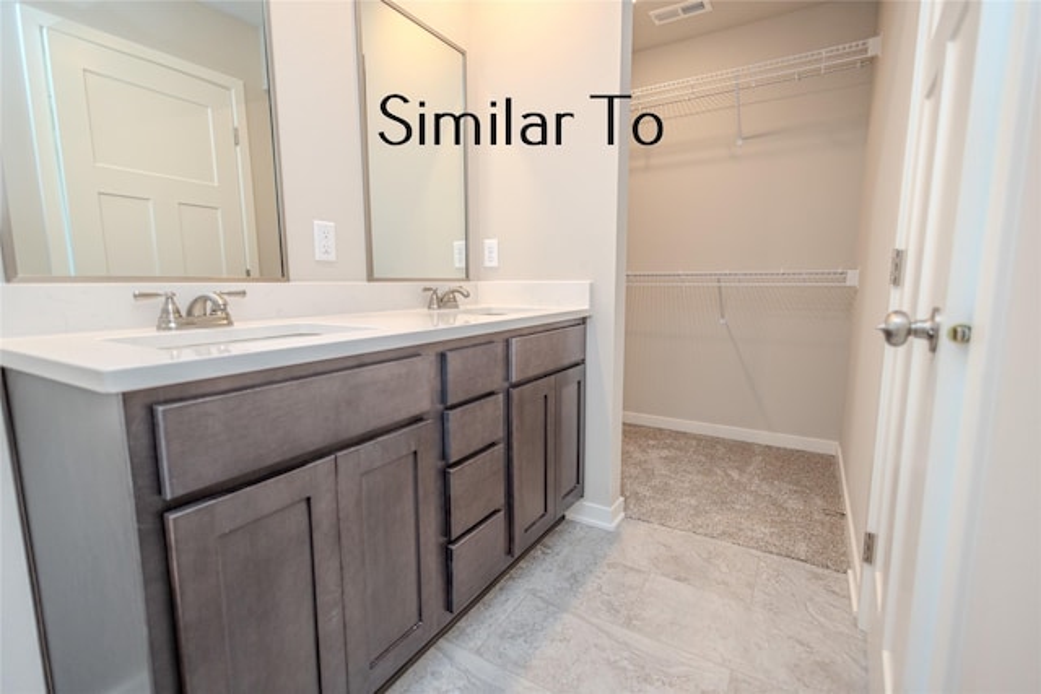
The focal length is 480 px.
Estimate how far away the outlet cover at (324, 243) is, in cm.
152.9
